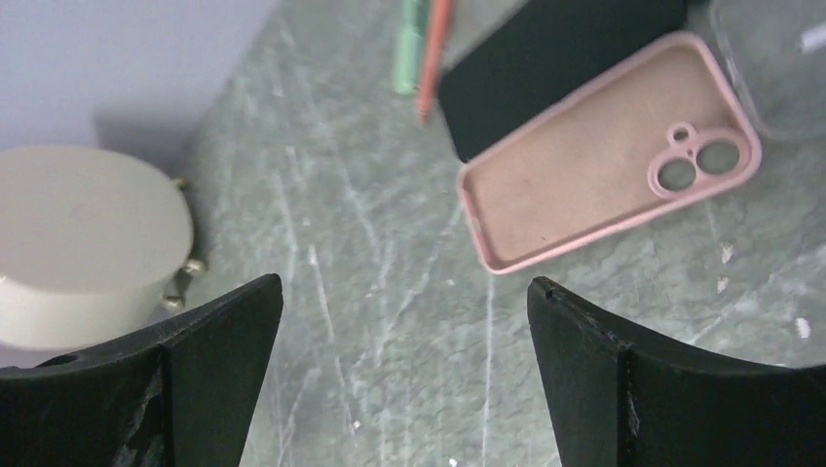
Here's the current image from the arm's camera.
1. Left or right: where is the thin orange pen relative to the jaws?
right
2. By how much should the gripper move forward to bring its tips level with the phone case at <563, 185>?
96 millimeters
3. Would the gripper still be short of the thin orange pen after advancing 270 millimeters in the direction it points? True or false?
false
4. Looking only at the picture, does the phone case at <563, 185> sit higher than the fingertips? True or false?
true
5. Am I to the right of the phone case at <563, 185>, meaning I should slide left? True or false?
false
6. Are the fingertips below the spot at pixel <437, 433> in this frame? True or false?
false
